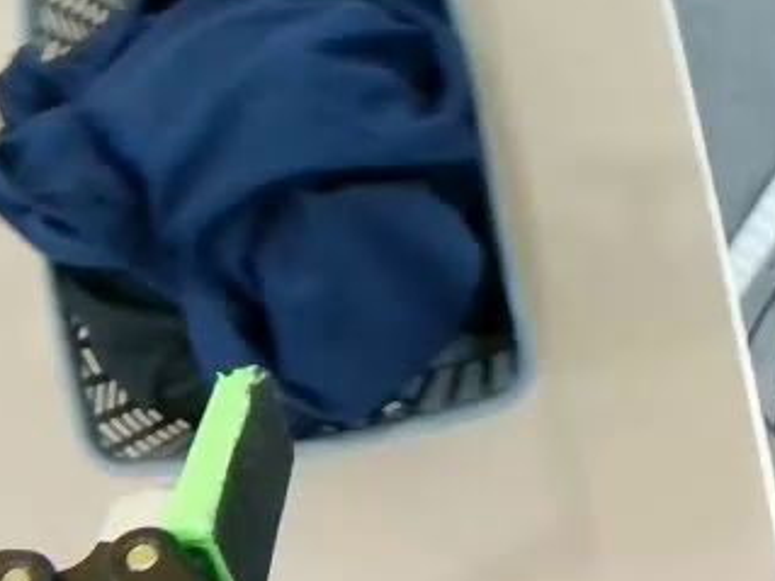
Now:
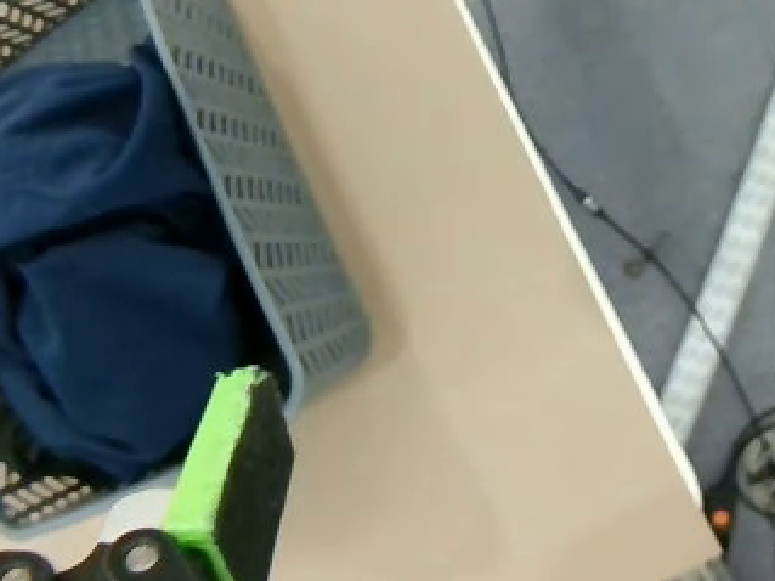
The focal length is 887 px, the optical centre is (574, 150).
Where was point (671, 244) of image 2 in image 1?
hidden
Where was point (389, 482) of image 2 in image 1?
[496, 476]
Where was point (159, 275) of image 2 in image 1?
[438, 239]
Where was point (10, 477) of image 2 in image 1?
[113, 402]
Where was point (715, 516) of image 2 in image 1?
hidden
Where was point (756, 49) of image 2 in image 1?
[768, 133]
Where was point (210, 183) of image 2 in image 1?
[478, 155]
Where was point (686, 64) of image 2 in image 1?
hidden
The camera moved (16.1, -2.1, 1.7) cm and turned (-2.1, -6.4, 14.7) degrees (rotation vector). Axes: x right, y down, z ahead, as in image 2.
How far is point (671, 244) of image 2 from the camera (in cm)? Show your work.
Match in image 1: hidden, so can't triangulate
Depth by eye ≈ 134.8 cm
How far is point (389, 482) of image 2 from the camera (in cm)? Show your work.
Match in image 1: (496, 476)
Lens distortion: too large to triangulate
Depth by eye ≈ 47.3 cm
